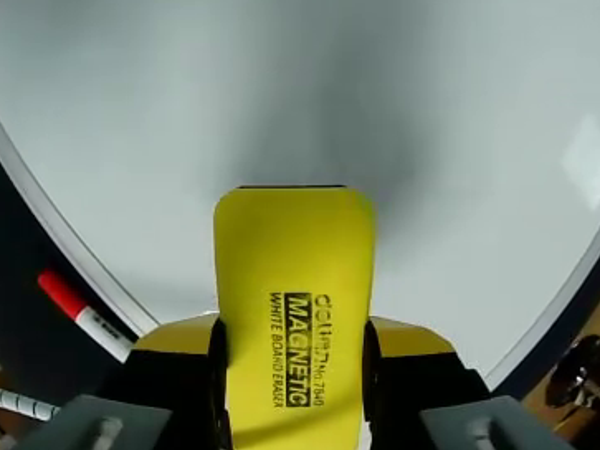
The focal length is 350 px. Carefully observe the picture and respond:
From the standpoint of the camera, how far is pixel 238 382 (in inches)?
4.14

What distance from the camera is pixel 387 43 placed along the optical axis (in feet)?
0.54

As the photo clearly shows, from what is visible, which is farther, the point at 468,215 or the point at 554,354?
the point at 554,354

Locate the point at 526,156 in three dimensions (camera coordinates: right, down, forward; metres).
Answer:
(0.136, -0.036, 0.174)

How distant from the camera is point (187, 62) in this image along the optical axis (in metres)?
0.16

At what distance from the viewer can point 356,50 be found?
164 millimetres

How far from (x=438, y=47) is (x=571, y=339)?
0.24 m

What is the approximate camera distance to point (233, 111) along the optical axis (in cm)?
16.8

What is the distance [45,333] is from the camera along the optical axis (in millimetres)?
193

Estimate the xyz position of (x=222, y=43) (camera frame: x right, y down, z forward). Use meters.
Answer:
(-0.041, -0.094, 0.163)

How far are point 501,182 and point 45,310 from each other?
0.30 m

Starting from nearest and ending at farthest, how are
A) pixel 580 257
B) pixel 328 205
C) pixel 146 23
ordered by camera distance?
pixel 328 205
pixel 146 23
pixel 580 257

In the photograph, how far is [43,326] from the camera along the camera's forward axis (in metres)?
0.19

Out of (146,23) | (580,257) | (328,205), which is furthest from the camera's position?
(580,257)

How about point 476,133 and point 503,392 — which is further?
point 503,392

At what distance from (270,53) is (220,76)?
29 mm

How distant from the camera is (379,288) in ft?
0.60

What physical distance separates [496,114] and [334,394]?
0.550ft

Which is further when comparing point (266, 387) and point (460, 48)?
point (460, 48)

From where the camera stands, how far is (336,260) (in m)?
0.10

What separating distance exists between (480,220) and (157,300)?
18.7 centimetres

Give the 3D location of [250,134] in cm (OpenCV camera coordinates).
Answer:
(-2.5, -4.5, 17.0)

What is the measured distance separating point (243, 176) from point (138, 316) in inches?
4.12
